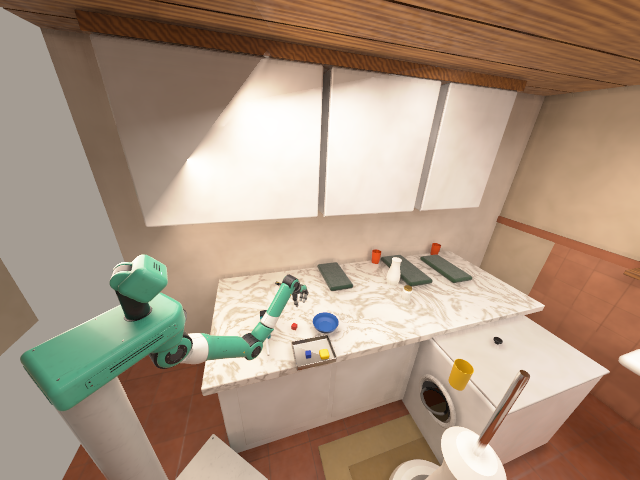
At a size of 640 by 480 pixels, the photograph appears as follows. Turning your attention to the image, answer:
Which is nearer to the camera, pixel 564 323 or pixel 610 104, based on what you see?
pixel 610 104

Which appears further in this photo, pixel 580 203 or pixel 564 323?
pixel 564 323

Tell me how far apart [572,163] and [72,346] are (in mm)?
3522

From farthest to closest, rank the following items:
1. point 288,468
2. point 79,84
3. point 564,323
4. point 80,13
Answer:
1. point 564,323
2. point 288,468
3. point 79,84
4. point 80,13

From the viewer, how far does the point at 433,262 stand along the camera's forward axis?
2387 millimetres

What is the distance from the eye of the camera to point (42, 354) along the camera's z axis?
55.5cm

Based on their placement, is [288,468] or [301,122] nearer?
[301,122]

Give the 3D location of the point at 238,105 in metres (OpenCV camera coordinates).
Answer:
(-0.456, -0.752, 1.278)

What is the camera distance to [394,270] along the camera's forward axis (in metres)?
2.02

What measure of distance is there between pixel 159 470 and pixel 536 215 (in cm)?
350.9

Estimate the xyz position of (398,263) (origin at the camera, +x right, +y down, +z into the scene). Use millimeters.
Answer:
(684, 205, 1991)

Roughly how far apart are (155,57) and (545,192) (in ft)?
11.11

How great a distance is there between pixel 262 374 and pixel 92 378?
0.86 m

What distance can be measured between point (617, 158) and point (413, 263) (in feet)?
5.94

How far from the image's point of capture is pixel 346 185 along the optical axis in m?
1.66

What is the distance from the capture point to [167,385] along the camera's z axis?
2.06m

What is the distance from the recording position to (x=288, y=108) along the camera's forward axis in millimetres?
1356

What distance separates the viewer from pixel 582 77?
1648 millimetres

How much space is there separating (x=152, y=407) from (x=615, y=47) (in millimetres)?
3762

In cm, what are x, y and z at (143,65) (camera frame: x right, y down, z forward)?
(-85.2, -84.2, 110.3)

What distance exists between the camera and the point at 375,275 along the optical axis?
2.21 metres

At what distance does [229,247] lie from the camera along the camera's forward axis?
198.1 cm

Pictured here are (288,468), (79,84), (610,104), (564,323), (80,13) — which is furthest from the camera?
(564,323)
